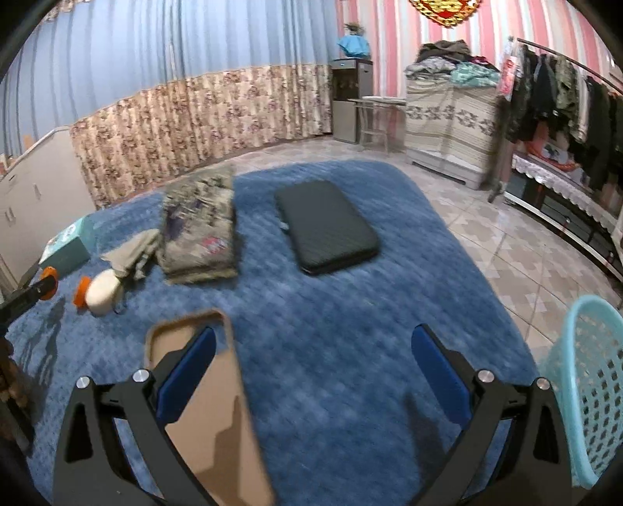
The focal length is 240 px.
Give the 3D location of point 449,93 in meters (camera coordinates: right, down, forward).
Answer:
(1.011, -1.194, 1.253)

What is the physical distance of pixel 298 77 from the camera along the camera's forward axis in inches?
83.15

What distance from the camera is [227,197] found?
21.2 cm

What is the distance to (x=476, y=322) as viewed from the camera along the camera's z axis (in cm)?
15.6

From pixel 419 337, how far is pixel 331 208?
0.190 meters

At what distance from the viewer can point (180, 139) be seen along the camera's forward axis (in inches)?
70.82

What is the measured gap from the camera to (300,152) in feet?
7.292

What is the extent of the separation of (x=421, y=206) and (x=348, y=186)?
104mm

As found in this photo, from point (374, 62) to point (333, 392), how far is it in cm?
298.0

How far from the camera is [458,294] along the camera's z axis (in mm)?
177

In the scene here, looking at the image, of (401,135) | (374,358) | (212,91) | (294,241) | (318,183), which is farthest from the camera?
(401,135)

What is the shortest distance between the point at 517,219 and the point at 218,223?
1812 mm

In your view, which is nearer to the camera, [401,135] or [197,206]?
[197,206]

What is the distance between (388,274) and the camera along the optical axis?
0.656 feet

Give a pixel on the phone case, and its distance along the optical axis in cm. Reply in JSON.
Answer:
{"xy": [210, 409], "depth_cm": 11.9}

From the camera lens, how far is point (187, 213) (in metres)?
0.212

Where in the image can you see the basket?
(584, 389)

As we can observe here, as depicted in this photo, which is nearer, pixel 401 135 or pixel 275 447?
pixel 275 447

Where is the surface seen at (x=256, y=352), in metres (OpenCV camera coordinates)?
(-0.039, 0.067, 0.155)
